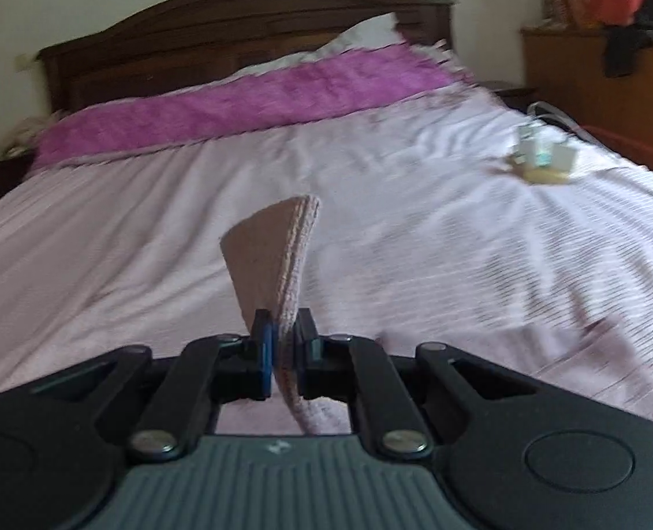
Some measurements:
est. distance the dark wooden headboard at 226,25 to pixel 131,63 = 0.49 meters
sensor-to-pixel 164,130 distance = 1.31 meters
closer to viewer pixel 175,36 vs the magenta blanket at 250,106 = the magenta blanket at 250,106
viewer distance to the dresser = 1.38 meters
